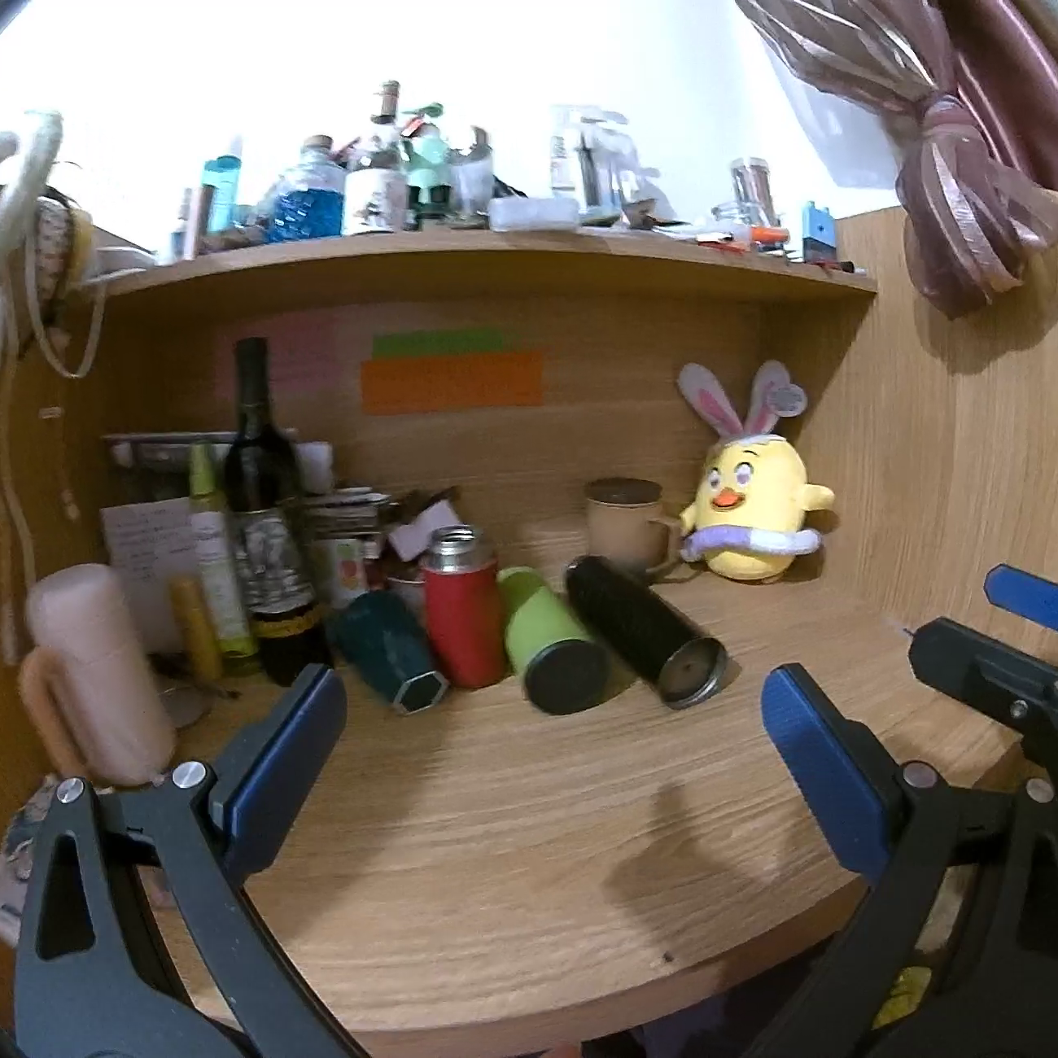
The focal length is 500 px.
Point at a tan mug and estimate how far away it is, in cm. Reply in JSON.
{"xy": [629, 531], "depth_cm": 55.5}
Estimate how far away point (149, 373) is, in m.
0.407
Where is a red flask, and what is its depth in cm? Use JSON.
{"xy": [462, 596], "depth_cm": 37.3}
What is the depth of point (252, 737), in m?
0.075
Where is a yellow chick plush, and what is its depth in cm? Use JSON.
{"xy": [742, 526], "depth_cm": 52.7}
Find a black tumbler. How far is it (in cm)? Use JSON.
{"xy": [675, 655], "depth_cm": 35.0}
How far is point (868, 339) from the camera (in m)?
0.446
